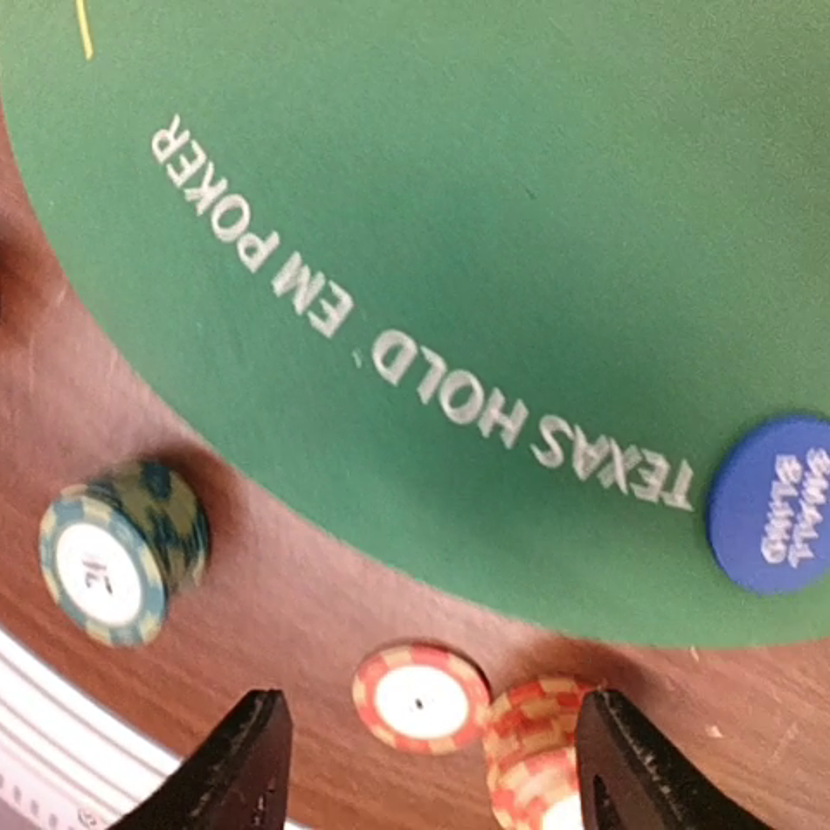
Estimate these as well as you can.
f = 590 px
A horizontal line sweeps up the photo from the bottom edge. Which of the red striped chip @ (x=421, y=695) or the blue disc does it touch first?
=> the red striped chip
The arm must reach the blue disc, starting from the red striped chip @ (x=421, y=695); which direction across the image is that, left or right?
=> right
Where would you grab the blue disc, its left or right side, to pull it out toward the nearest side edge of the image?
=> right
